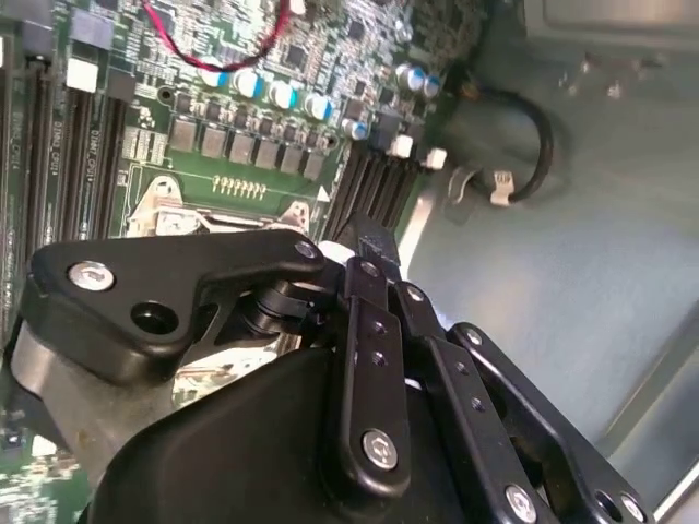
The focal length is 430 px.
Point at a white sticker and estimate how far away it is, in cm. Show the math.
Location: (504, 179)
Endpoints: (500, 206), (505, 171)
Size in pixels = √((505 - 500)² + (206 - 171)²) = 35 px
Actual size ≈ 1.4 cm
Distance from the camera = focal length × actual size / size in pixels = 430 × 1.4 / 35 = 17.2 cm
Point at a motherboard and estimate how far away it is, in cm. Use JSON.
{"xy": [127, 141], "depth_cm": 14.7}
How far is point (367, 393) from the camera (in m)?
0.073
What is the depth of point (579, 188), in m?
0.156
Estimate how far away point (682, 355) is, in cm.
12.6
